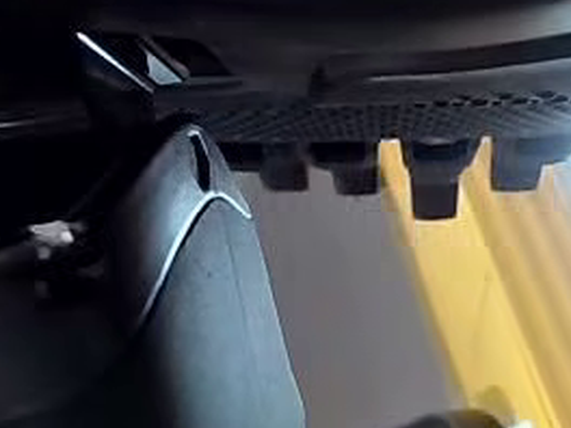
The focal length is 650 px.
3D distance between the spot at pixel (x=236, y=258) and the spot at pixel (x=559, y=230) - 222 mm
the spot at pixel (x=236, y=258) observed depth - 80 mm
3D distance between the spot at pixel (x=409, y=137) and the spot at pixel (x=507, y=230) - 187 mm
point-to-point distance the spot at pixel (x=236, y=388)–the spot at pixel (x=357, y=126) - 40 mm
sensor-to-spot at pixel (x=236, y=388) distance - 70 mm
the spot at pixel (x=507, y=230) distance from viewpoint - 271 mm
